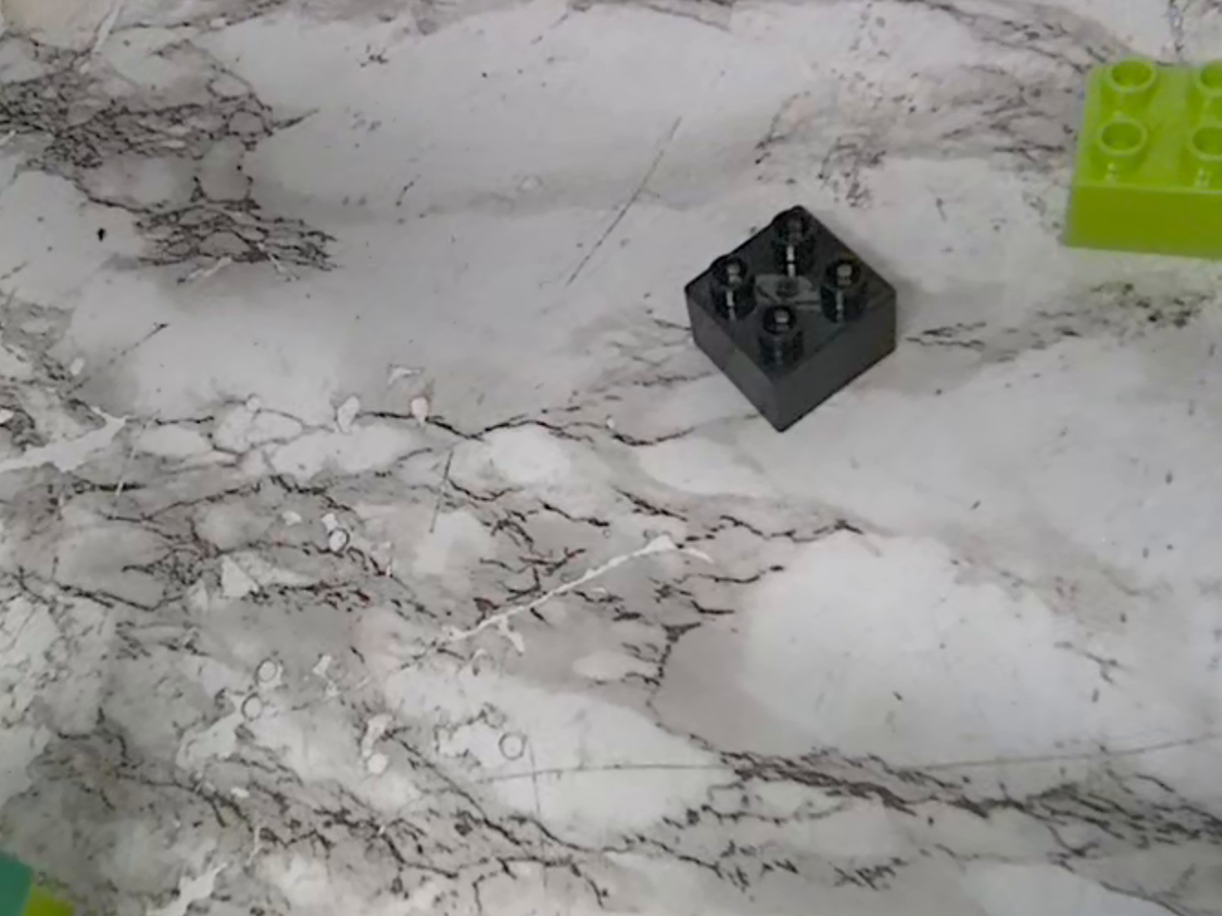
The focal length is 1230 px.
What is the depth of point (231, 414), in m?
0.316
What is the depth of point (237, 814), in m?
0.262
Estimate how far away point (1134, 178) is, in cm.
25.1
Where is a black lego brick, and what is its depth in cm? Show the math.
Pixel: (792, 310)
Edge pixels: (740, 243), (848, 382)
Size in pixels = √((848 - 740)² + (382 - 243)²) = 176 px
Physical size ≈ 3.6 cm
Depth = focal length × physical size / size in pixels = 1230 × 3.6 / 176 = 25.2 cm
